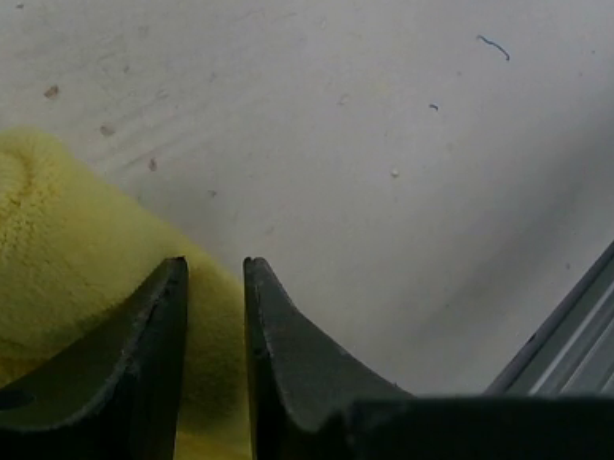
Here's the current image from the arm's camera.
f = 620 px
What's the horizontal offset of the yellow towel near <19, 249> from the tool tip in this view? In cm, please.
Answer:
left by 3.3 cm
